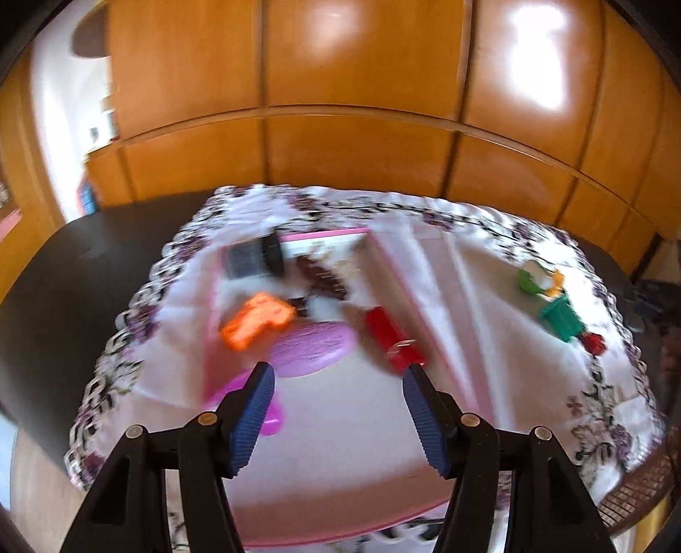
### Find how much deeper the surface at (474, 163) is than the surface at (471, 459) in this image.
around 43.4 cm

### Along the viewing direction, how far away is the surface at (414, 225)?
around 40.8 cm

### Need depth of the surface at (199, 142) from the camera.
around 45.2 cm

